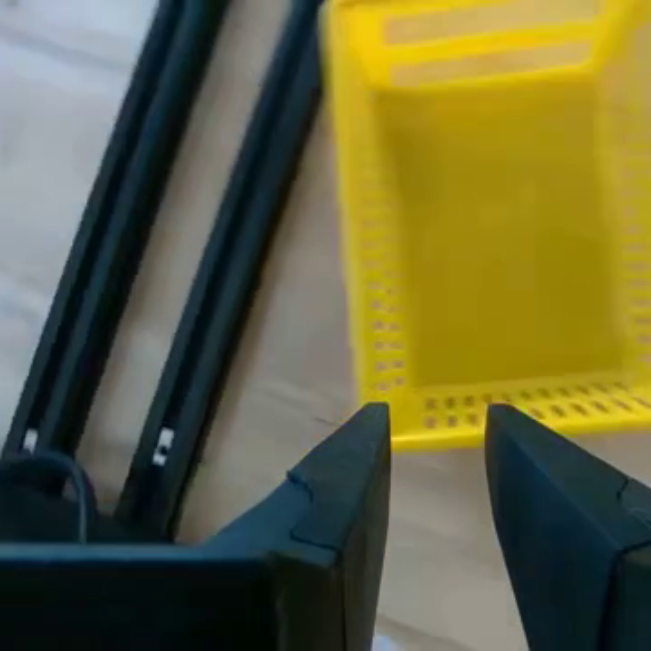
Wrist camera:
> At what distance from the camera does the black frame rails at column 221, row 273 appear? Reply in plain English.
The distance between the camera and the black frame rails at column 221, row 273 comes out to 244 mm.
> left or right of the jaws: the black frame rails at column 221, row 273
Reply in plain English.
To line up with the black frame rails at column 221, row 273, the gripper must shift left.
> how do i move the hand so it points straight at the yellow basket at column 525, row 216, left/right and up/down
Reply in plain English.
For the TCP to aim directly at the yellow basket at column 525, row 216, the required in-plane correction is 43 mm to the right and 17 mm up.
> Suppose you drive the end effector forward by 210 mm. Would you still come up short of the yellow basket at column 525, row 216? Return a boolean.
false
